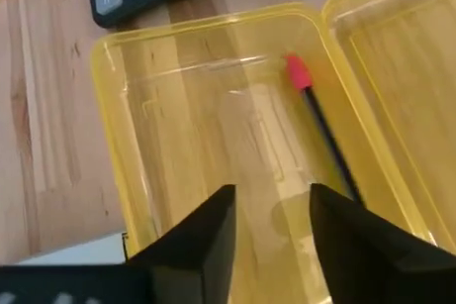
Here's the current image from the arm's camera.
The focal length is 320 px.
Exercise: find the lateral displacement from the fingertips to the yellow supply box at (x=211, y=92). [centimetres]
left by 3.4cm
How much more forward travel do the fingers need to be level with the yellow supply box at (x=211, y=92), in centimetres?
11.2cm
